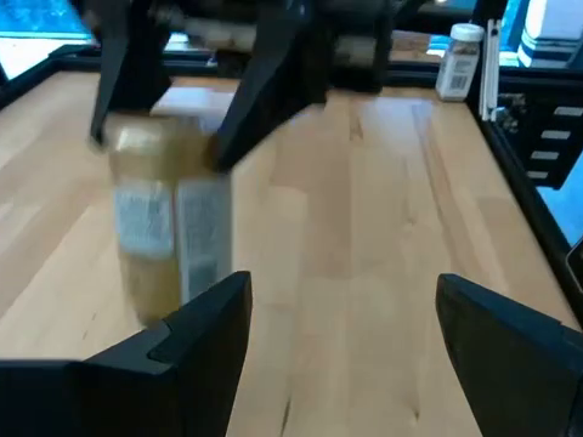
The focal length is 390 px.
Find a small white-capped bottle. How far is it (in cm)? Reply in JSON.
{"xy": [460, 61], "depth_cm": 58.6}
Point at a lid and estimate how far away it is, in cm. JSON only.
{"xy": [156, 138], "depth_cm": 16.7}
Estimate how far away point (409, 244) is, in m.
0.389
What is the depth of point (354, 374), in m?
0.289
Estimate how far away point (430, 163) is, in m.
0.500
